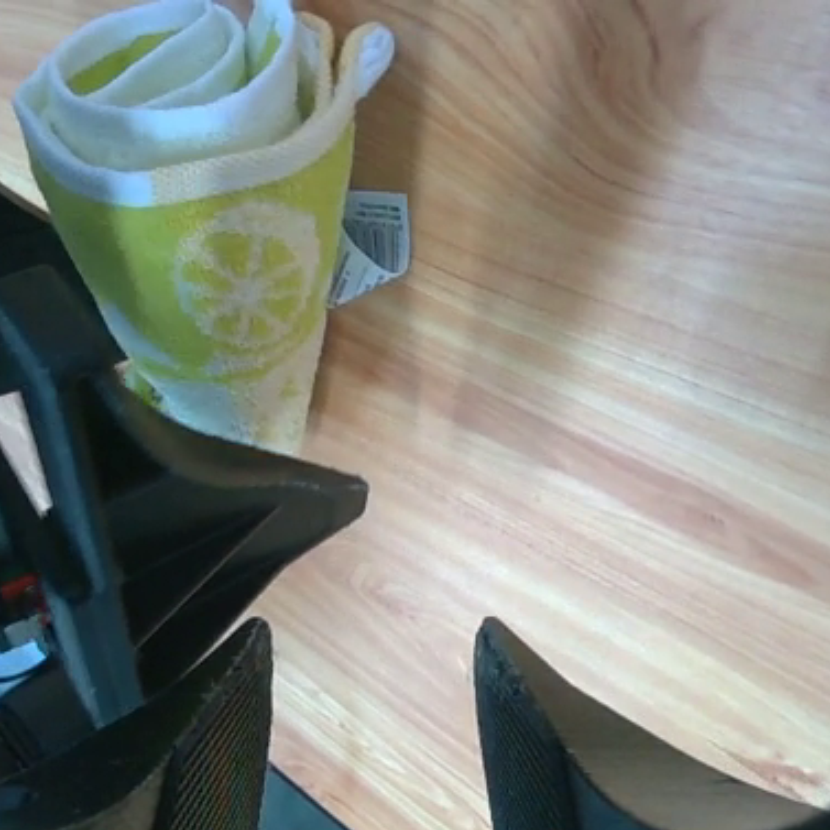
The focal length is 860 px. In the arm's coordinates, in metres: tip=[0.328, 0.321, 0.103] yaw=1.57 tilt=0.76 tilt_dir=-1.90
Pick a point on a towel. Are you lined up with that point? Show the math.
Towel: pixel (186, 130)
Spot straight below the gripper: (622, 447)
Offset right in the picture ~ -0.075 m
Offset up in the picture ~ 0.069 m
Picture right, in the arm's axes = (cos(yaw), sin(yaw)) = (cos(1.57), sin(1.57)) = (0.001, 1.000)
Picture up, in the arm's axes = (-sin(yaw), cos(yaw)) = (-1.000, 0.001)
Move = offset right * picture right + offset up * picture up = -0.075 * (0.001, 1.000) + 0.069 * (-1.000, 0.001) = (-0.069, -0.075) m
Target = tip + move = (0.328, 0.321) + (-0.069, -0.075) = (0.259, 0.246) m
Length of the move = sqrt((-0.069)**2 + (-0.075)**2) = 0.102 m
Lined up (within 0.02 m)? 0.102 >= 0.02, so no
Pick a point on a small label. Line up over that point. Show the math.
Small label: pixel (373, 254)
Spot straight below the gripper: (622, 447)
Offset right in the picture ~ -0.076 m
Offset up in the picture ~ 0.030 m
Picture right, in the arm's axes = (cos(yaw), sin(yaw)) = (cos(1.57), sin(1.57)) = (0.001, 1.000)
Picture up, in the arm's axes = (-sin(yaw), cos(yaw)) = (-1.000, 0.001)
Move = offset right * picture right + offset up * picture up = -0.076 * (0.001, 1.000) + 0.030 * (-1.000, 0.001) = (-0.030, -0.076) m
Target = tip + move = (0.328, 0.321) + (-0.030, -0.076) = (0.298, 0.245) m
Length of the move = sqrt((-0.030)**2 + (-0.076)**2) = 0.082 m
Already lined up (within 0.02 m)? 0.082 >= 0.02, so no
